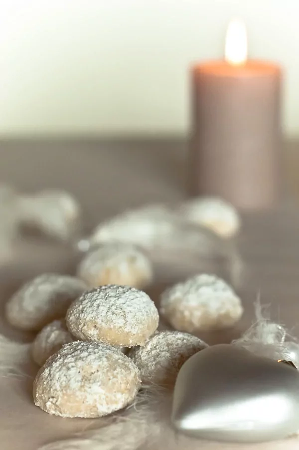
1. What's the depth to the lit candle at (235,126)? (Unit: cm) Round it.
55 centimeters.
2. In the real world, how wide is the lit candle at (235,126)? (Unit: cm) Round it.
5 centimeters.
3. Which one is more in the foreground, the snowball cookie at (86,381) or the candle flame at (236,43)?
The snowball cookie.
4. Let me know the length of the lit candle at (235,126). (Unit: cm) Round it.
10 centimeters.
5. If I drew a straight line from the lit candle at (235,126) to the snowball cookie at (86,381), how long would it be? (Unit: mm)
224 millimeters.
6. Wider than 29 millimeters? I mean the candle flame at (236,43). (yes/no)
No.
